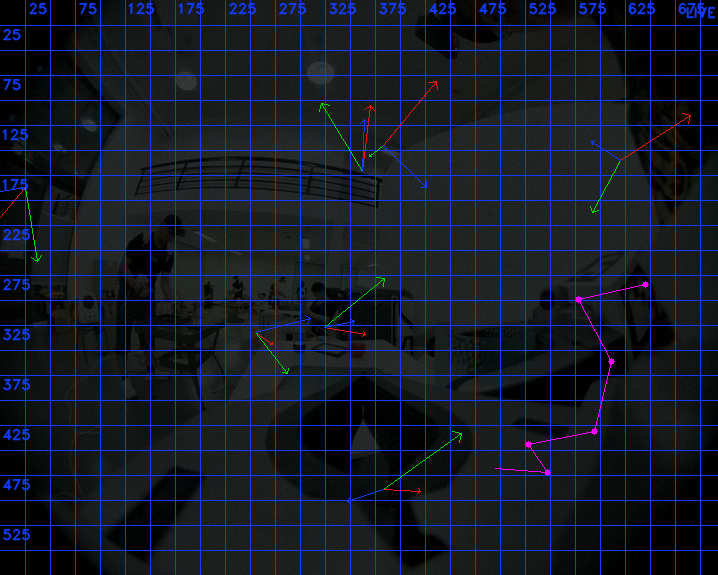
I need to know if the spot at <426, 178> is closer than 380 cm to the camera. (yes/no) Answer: Yes
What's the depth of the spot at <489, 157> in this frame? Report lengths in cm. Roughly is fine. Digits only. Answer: 107
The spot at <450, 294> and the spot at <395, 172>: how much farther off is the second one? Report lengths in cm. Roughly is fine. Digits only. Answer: 131
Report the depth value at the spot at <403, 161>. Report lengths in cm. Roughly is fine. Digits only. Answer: 256
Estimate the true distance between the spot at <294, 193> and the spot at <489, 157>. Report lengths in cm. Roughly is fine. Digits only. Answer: 309
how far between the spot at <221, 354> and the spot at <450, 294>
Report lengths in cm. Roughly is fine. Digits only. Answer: 311
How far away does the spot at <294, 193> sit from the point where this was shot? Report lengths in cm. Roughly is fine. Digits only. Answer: 287
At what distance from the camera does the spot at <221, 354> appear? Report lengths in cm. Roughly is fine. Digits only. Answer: 201
